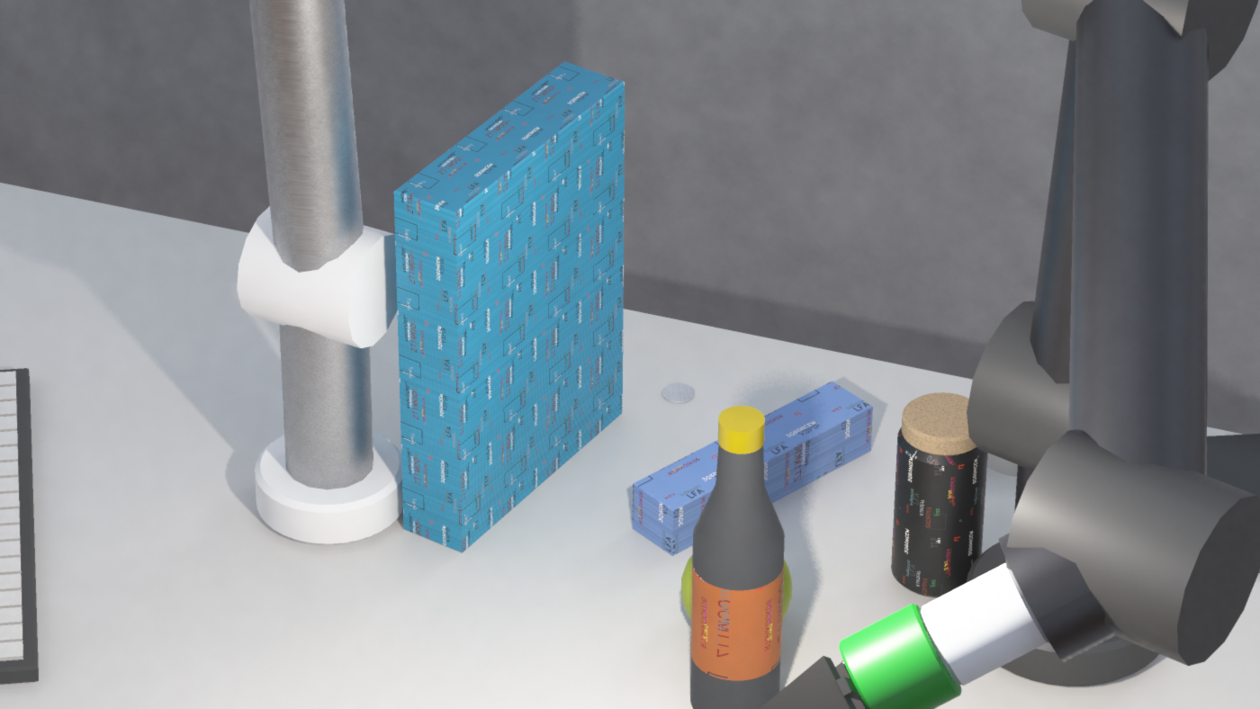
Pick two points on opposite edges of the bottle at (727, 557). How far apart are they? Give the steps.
Actual span ≈ 5.9 cm
Endpoints: (693, 556), (783, 559)
Span in pixels = √((783 − 693)² + (559 − 556)²) = 90 px
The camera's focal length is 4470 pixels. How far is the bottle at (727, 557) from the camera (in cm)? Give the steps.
Distance = focal length × actual span / span in pixels = 4470 × 5.9 / 90 = 293.0 cm
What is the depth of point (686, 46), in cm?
366.7
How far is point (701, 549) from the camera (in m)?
2.909
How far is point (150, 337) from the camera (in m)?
3.352
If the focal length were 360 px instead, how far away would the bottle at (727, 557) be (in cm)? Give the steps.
Distance = focal length × actual span / span in pixels = 360 × 5.9 / 90 = 23.6 cm
